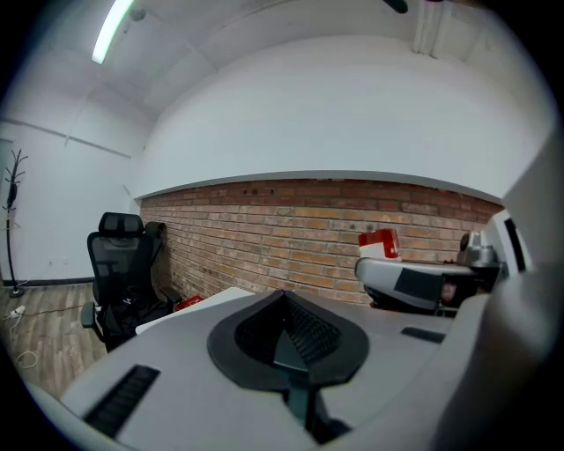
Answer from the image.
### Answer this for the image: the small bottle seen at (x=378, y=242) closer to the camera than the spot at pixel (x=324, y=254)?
Yes

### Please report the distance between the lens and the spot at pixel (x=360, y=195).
60.0 cm

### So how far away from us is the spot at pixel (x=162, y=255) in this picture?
121.3 cm

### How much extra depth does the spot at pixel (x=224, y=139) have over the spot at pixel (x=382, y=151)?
31.5 cm

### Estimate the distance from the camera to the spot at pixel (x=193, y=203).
102.9 cm

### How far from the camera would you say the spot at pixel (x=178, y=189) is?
105.5 cm

